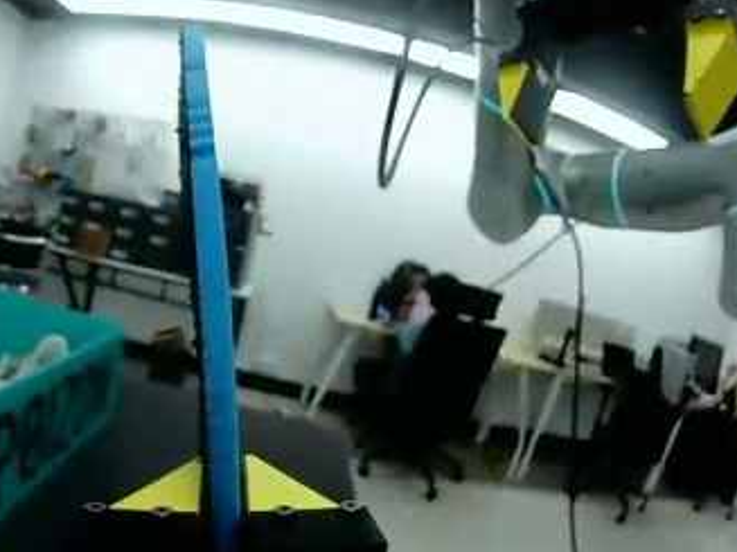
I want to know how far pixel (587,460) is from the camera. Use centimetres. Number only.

314

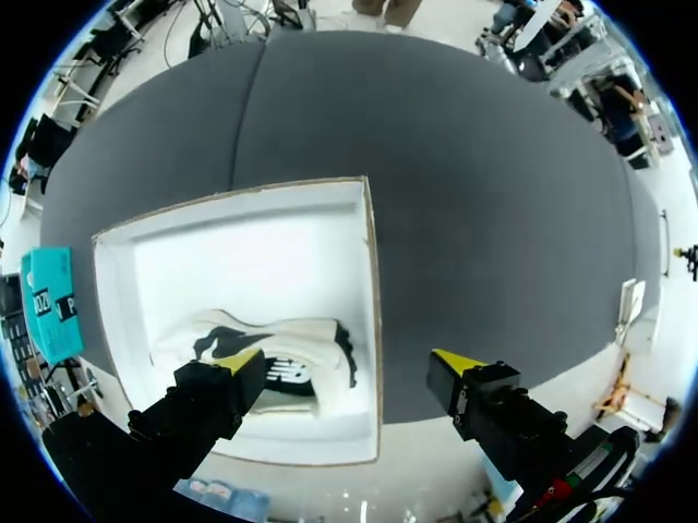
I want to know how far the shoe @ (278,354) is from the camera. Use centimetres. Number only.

19

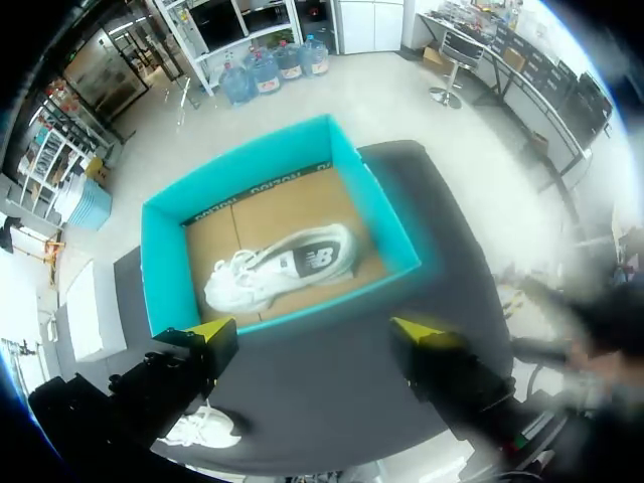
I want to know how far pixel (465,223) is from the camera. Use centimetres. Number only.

39

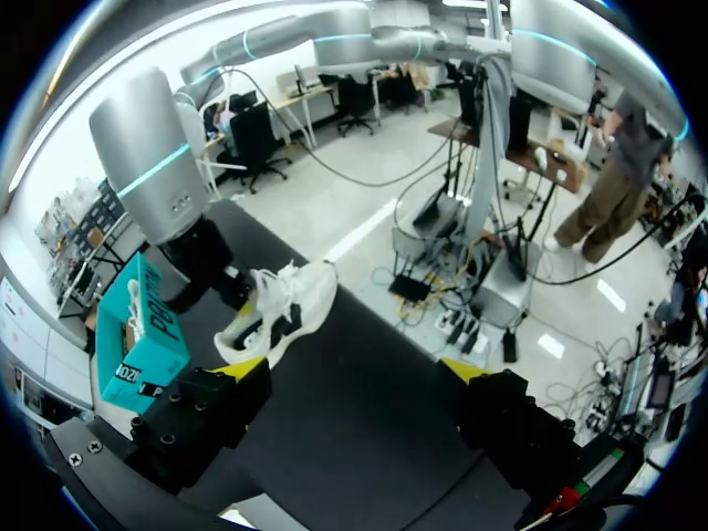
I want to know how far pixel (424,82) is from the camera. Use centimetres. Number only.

286

